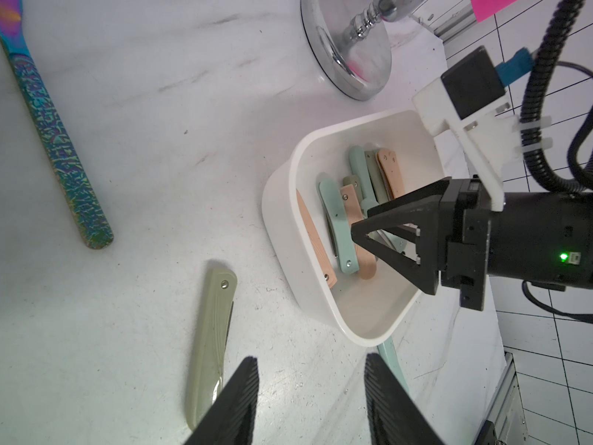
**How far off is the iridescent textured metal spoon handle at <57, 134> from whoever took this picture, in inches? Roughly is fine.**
6

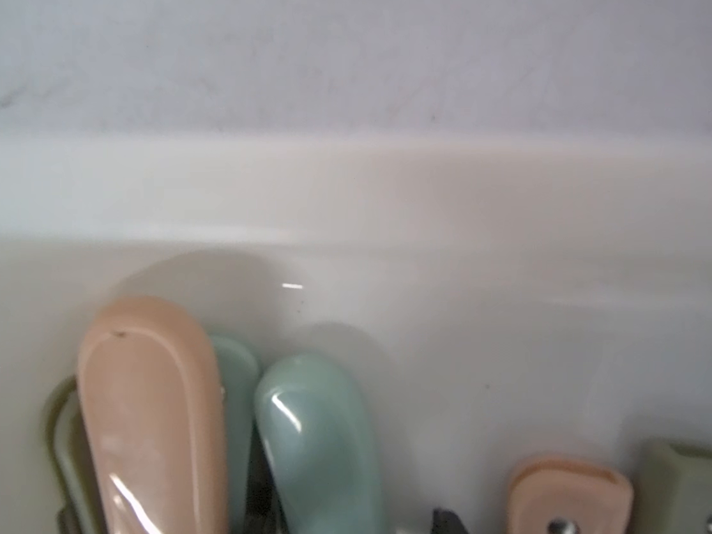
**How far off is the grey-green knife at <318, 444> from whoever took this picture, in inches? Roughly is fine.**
3

